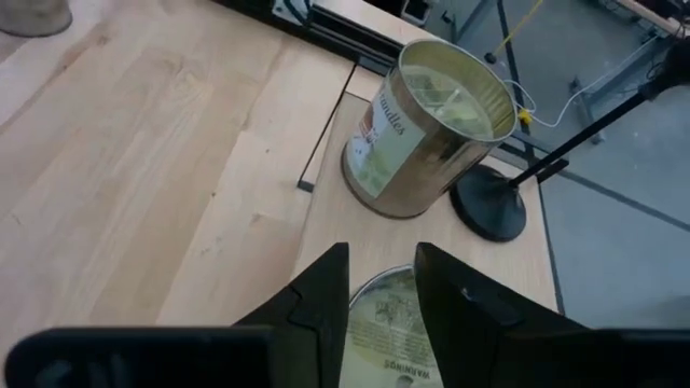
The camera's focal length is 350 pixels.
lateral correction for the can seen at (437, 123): right
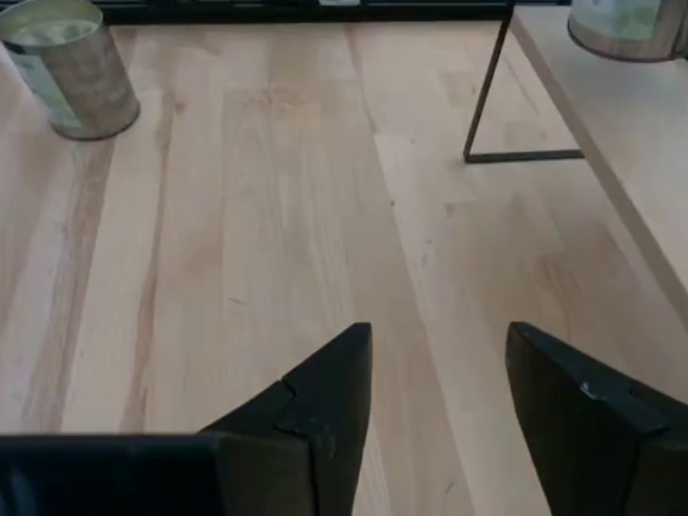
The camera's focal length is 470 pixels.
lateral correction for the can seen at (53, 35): left
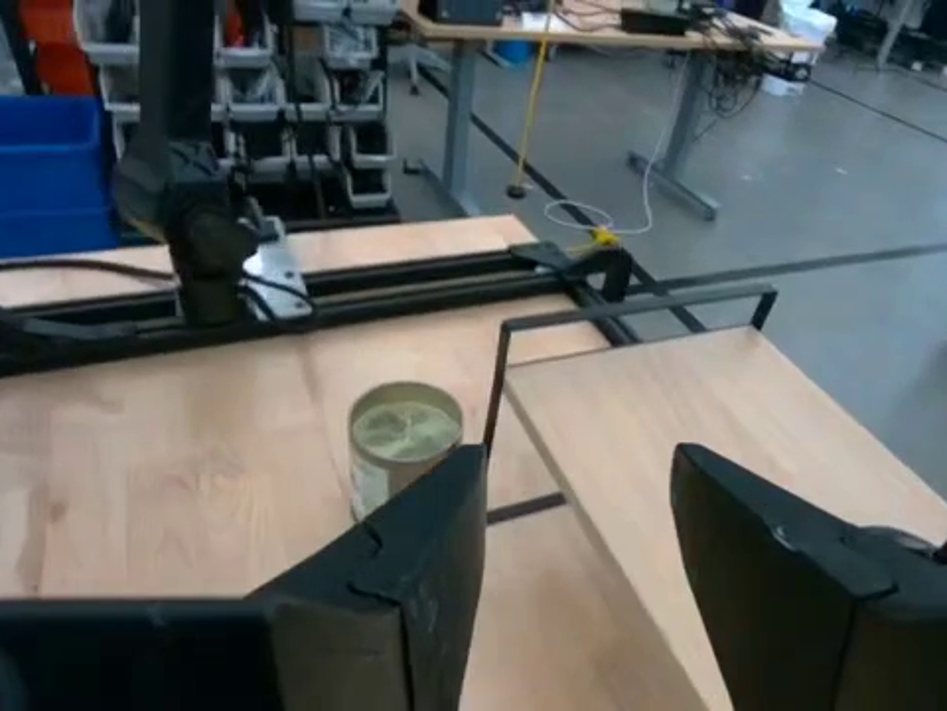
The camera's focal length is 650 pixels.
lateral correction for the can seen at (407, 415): left
